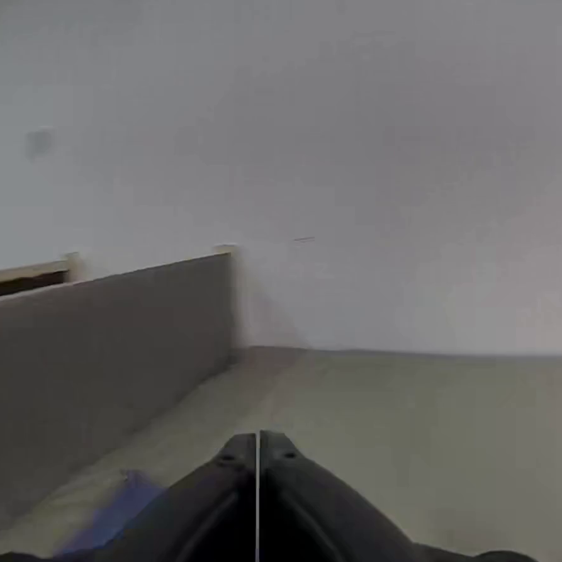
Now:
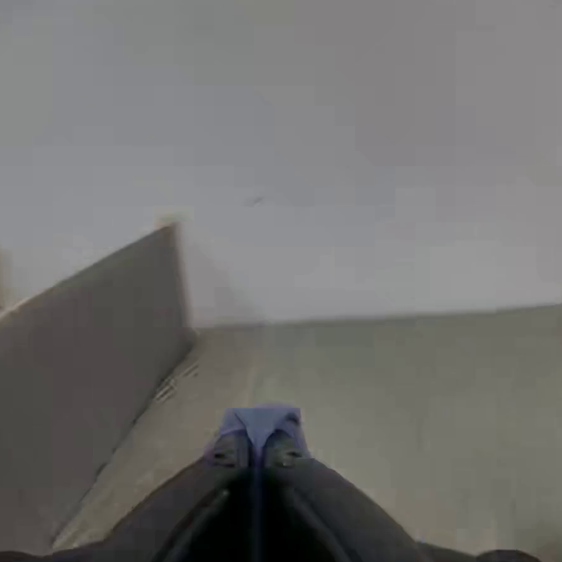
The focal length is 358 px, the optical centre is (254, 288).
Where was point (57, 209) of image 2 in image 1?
[136, 229]
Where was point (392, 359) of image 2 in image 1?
[413, 386]
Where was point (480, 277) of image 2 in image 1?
[510, 321]
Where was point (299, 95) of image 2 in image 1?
[349, 147]
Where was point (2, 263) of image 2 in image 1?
[79, 267]
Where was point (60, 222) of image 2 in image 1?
[136, 240]
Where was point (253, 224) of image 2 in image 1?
[303, 258]
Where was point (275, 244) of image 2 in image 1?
[321, 277]
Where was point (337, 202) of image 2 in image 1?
[377, 243]
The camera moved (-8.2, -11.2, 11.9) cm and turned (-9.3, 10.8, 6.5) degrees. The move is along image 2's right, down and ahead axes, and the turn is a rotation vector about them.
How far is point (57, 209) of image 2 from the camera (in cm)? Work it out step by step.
In image 1: (136, 229)
Lens distortion: too large to triangulate
Estimated depth ~ 115.2 cm
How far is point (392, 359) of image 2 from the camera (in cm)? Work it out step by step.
In image 1: (413, 386)
Lens distortion: too large to triangulate
Estimated depth ~ 88.2 cm
